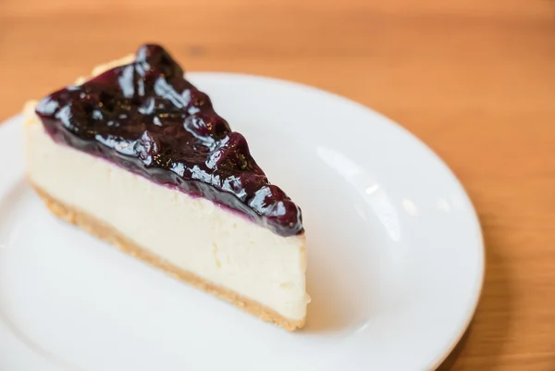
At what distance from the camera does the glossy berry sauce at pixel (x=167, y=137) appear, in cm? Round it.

roughly 32 centimeters

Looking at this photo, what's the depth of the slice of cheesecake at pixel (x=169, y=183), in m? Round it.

roughly 0.32 meters

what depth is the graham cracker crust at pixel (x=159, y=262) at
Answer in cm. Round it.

roughly 34 centimeters

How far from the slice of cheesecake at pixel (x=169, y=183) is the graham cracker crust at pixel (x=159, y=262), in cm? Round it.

roughly 3 centimeters

